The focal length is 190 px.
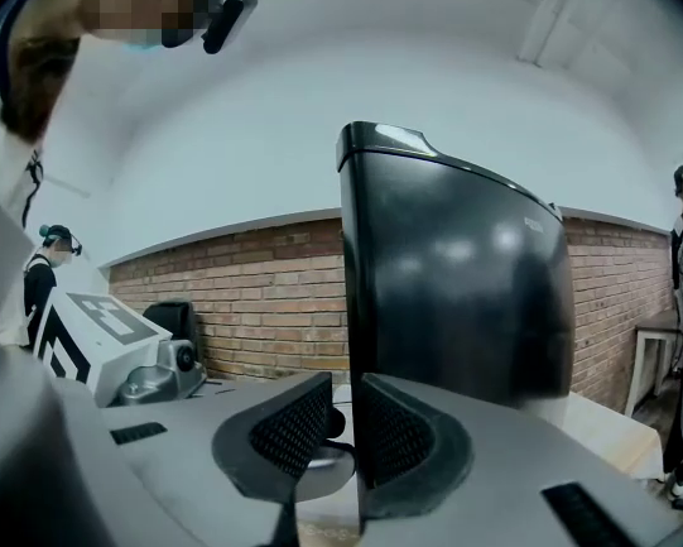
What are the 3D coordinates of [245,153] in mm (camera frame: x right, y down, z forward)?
(-472, -591, 800)

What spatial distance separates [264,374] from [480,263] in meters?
0.919

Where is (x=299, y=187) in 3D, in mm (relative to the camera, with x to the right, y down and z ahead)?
(-166, -341, 716)

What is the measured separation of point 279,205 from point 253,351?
65.5cm

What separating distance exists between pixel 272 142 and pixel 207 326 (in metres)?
0.972

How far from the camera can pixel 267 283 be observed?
0.836 metres

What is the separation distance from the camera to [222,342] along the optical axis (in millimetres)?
833

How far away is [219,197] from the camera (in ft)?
2.604

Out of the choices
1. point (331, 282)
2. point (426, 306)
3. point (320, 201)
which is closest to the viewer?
point (426, 306)

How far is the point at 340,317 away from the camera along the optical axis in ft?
2.478

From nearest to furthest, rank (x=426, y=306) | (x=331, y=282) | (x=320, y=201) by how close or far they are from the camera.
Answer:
(x=426, y=306) < (x=320, y=201) < (x=331, y=282)

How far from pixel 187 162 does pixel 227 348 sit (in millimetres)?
1118

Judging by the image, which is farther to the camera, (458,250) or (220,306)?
(220,306)

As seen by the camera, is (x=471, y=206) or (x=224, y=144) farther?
(x=224, y=144)

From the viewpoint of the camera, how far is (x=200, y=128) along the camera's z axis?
3.023ft

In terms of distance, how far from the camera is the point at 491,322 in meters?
0.116

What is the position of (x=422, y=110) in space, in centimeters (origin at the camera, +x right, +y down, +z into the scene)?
(36.0, -74.3, 67.4)

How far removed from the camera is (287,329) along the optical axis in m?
0.785

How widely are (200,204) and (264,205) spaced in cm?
41.5

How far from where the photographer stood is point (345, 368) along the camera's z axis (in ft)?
2.359

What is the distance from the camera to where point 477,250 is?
0.395 ft

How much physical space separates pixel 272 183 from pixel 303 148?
0.680ft

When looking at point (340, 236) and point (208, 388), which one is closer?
point (208, 388)
